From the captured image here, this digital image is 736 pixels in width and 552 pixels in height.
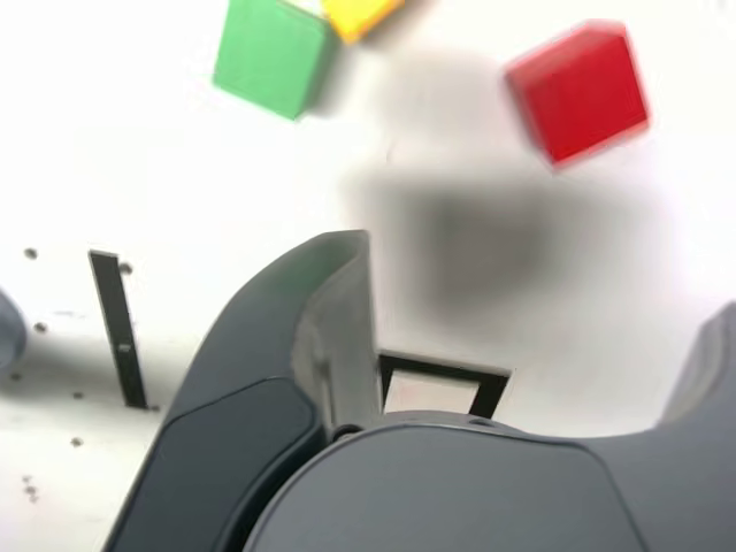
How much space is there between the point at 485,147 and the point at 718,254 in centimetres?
14.6

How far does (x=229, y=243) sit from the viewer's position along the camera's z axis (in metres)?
0.27

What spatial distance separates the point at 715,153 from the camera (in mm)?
219

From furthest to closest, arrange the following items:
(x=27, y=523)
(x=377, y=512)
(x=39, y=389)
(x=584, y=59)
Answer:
(x=27, y=523) > (x=39, y=389) > (x=584, y=59) > (x=377, y=512)

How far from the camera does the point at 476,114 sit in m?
0.22

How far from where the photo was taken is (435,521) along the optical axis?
0.05 meters

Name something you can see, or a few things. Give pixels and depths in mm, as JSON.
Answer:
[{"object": "green cube", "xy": [273, 55], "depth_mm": 179}, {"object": "thin black strip", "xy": [119, 330], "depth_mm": 322}, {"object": "red cube", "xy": [579, 93], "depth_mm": 175}, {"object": "yellow cube", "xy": [360, 17], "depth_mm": 168}]

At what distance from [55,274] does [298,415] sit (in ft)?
1.00

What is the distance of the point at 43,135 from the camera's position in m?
0.25

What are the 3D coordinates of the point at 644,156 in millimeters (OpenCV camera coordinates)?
(141, -60, 223)

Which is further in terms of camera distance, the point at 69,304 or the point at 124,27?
the point at 69,304

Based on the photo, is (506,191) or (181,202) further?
(181,202)

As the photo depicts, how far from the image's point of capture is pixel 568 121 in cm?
18.0

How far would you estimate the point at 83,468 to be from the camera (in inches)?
16.65

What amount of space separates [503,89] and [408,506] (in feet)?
0.68

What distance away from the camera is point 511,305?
0.913ft

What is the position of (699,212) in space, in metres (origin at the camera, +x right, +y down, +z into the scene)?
(0.178, -0.034, 0.236)

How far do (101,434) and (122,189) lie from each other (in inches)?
9.66
